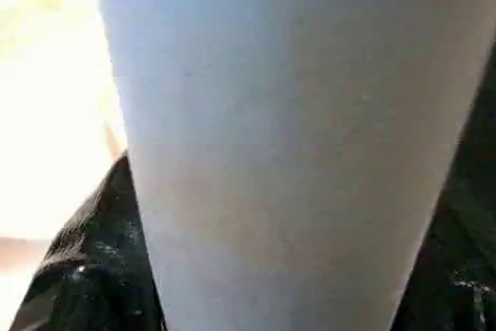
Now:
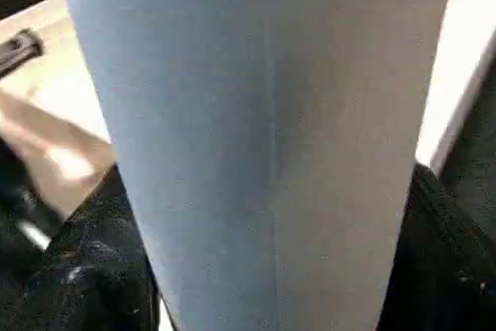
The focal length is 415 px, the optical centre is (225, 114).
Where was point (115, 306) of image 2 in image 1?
on the gripper
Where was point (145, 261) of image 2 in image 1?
on the gripper
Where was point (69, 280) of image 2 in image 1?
on the gripper
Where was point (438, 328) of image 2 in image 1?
on the gripper
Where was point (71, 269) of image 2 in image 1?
on the gripper
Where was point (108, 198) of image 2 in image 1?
on the gripper
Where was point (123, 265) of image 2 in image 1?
on the gripper
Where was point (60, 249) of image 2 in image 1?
on the gripper
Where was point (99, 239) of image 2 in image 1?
on the gripper
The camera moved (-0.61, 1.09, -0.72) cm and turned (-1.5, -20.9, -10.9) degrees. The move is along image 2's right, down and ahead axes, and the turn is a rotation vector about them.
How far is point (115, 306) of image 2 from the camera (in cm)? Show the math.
Match in image 1: it moves with the camera, so can't triangulate
Estimated depth ≈ 6.5 cm
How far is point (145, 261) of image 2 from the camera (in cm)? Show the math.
Match in image 1: it moves with the camera, so can't triangulate
Estimated depth ≈ 7.0 cm
